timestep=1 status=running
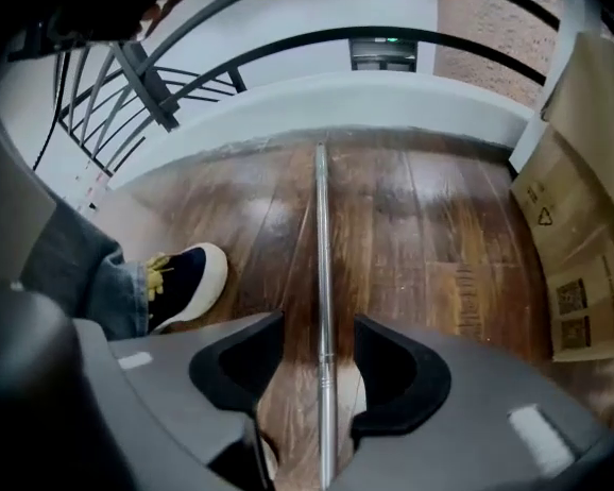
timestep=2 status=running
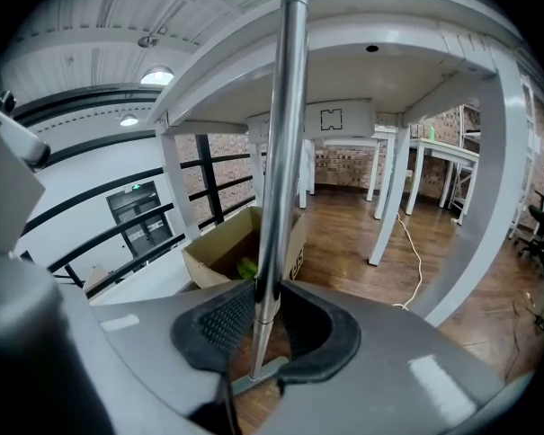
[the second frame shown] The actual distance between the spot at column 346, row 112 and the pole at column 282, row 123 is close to 42.0 cm.
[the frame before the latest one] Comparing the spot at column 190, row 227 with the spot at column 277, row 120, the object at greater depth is the spot at column 277, row 120.
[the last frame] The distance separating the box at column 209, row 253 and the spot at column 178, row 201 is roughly 24.8 cm.
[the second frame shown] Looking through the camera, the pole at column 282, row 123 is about 6.9 cm away.
